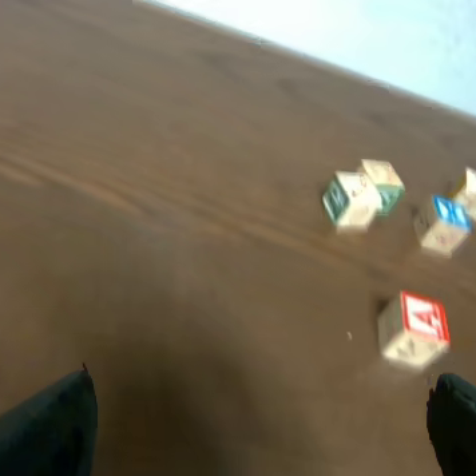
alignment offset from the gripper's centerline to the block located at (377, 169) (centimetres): right: 9.2 / down: 3.0
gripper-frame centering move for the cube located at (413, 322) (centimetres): right: 8.7 / down: 8.1
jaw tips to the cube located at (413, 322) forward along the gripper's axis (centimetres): 13.4
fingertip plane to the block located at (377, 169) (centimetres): 27.2
